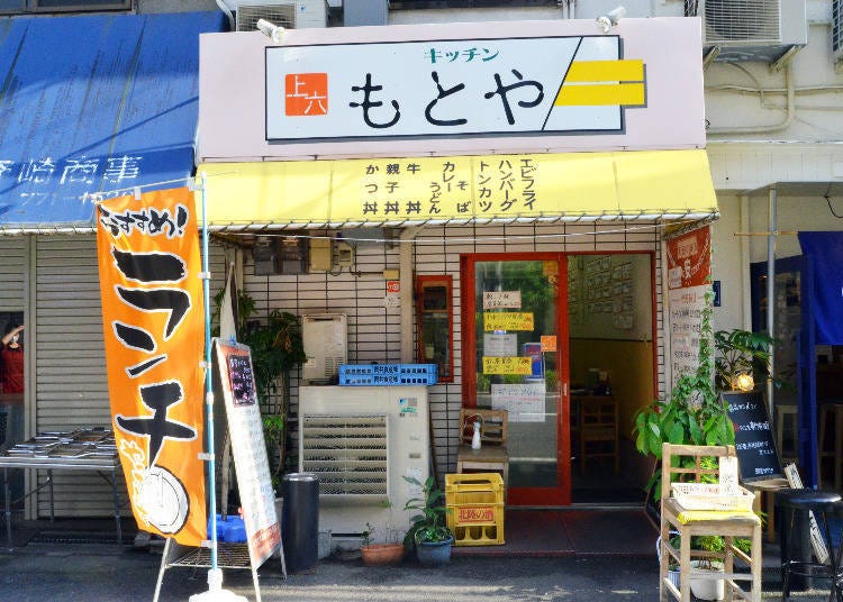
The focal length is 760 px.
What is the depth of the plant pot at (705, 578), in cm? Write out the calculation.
Endpoints: (707, 560), (707, 601)
True size ≈ 34.5 cm
Size in pixels = 601 - 560 = 41 px
Depth = focal length · true size / size in pixels = 760 · 34.5 / 41 = 639.5 cm
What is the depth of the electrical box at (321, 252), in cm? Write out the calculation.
Endpoints: (321, 237), (321, 272)
True size ≈ 39.3 cm
Size in pixels = 272 - 237 = 35 px
Depth = focal length · true size / size in pixels = 760 · 39.3 / 35 = 853.4 cm
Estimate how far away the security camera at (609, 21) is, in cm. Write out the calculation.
Endpoints: (597, 27), (626, 11)
True size ≈ 29.6 cm
Size in pixels = √((626 - 597)² + (27 - 11)²) = 33 px
Depth = focal length · true size / size in pixels = 760 · 29.6 / 33 = 681.7 cm
